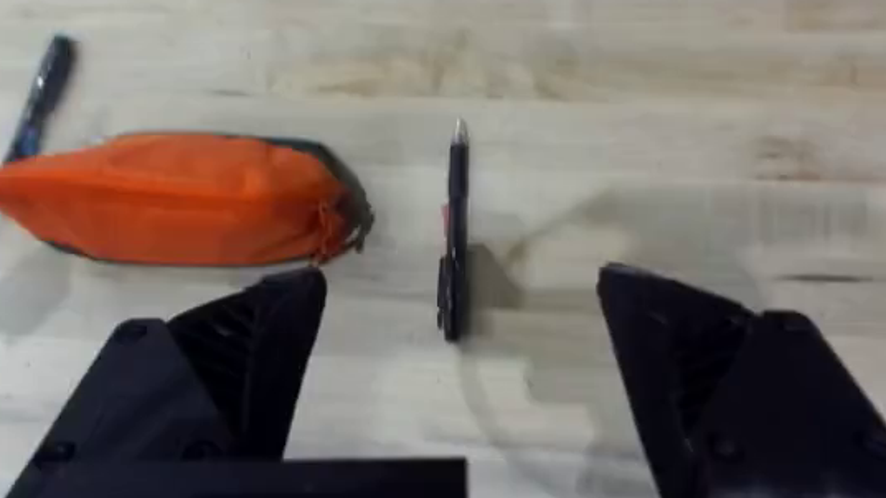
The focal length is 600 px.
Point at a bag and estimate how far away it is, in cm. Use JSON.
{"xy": [170, 198], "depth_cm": 32.9}
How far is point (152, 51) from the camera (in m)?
0.434
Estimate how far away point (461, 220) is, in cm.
39.6
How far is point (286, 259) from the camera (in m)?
0.399
